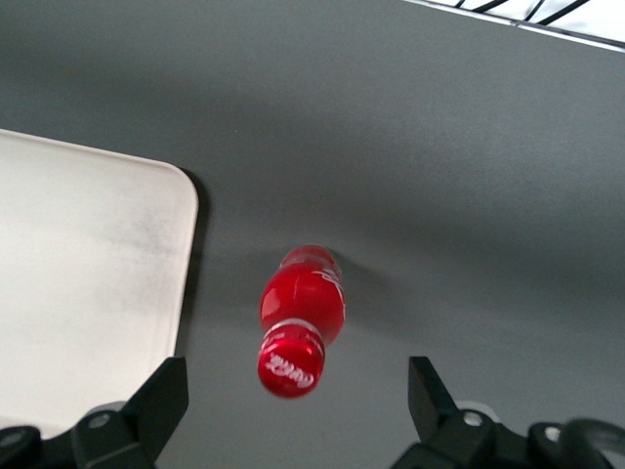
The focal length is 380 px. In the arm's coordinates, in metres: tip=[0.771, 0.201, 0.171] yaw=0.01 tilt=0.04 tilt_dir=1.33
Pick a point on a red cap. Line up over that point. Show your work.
Red cap: at (291, 364)
Spot straight below the gripper: (293, 364)
Error right in the image ≈ 0.000 m
Error up in the image ≈ 0.003 m
Image right, in the arm's axes = (cos(yaw), sin(yaw)) = (cos(0.01), sin(0.01)) = (1.000, 0.010)
Image up, in the arm's axes = (-sin(yaw), cos(yaw)) = (-0.010, 1.000)
Move = error right * image right + error up * image up = 0.000 * (1.000, 0.010) + 0.003 * (-0.010, 1.000) = (0.000, 0.003) m
Goal = tip + move = (0.771, 0.201) + (0.000, 0.003) = (0.771, 0.204) m
Length of the move = sqrt(0.000^2 + 0.003^2) = 0.003 m
Lined up already (within 0.02 m)? 0.003 < 0.02, so yes
